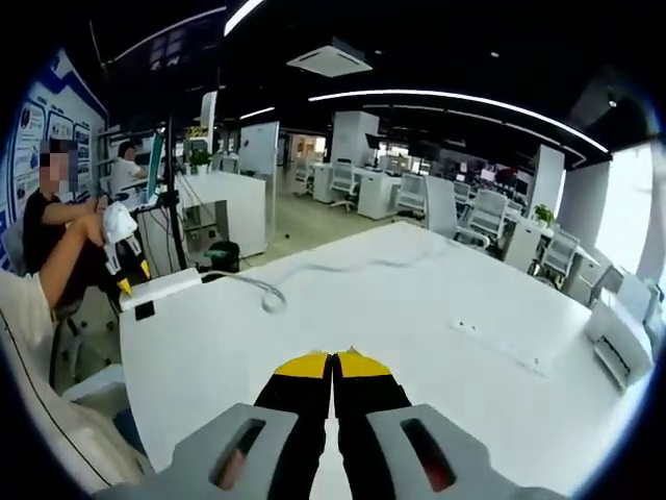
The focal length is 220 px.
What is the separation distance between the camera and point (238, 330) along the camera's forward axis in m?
0.346

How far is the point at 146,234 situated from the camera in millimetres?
1258

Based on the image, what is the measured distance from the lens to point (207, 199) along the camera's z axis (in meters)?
1.605

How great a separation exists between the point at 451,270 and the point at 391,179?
319.8 centimetres

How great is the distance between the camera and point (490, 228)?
87.46 inches

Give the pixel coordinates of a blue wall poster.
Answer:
(31, 125)

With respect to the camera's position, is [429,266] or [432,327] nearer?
[432,327]

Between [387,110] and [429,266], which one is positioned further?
[387,110]

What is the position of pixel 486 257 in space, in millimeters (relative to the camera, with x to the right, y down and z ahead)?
(667, 20, 781)

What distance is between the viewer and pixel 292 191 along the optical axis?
4697 millimetres

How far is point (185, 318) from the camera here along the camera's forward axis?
34.3 cm

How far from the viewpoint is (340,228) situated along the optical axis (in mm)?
3112

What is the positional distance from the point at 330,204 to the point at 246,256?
2.499 m

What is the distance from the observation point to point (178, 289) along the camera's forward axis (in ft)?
1.336

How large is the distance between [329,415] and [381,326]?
0.210 metres

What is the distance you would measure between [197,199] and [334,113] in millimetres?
5299

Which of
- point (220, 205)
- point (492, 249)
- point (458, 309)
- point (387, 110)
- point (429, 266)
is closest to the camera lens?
point (458, 309)

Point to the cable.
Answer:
[257,281]

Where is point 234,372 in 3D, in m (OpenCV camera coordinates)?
(-0.145, 0.178, 0.269)
